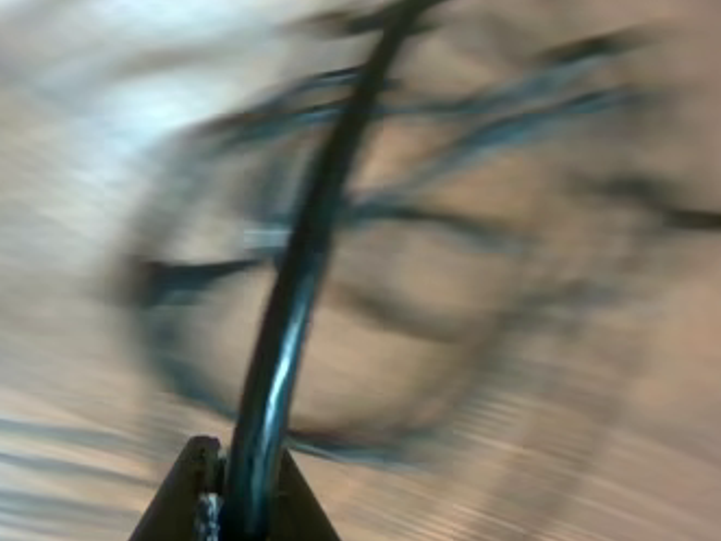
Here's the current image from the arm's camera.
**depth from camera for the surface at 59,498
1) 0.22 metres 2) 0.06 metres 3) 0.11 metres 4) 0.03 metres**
1)

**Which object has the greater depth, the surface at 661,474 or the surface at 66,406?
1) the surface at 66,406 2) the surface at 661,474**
2)

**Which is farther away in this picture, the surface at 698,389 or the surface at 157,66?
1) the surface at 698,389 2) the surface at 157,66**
1)

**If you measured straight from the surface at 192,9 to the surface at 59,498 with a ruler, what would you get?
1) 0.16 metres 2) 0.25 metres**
1)

